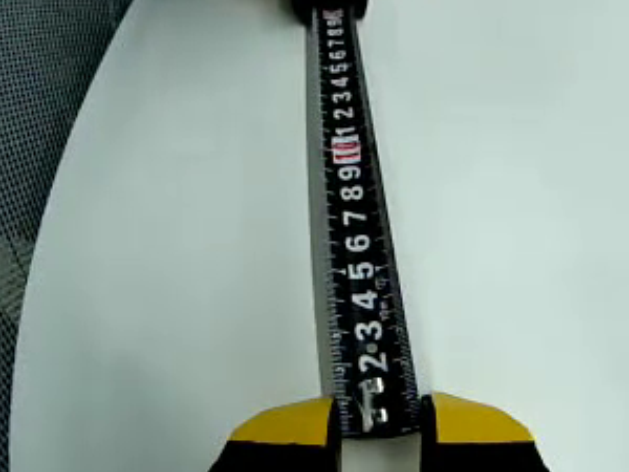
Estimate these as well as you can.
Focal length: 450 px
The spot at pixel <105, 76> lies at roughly 22.9 cm from the camera.
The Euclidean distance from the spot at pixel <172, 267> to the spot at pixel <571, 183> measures 16.0 cm.
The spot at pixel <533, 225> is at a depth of 15.1 cm.
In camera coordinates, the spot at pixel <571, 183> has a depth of 15.7 cm.
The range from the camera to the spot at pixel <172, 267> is 16.2 cm.
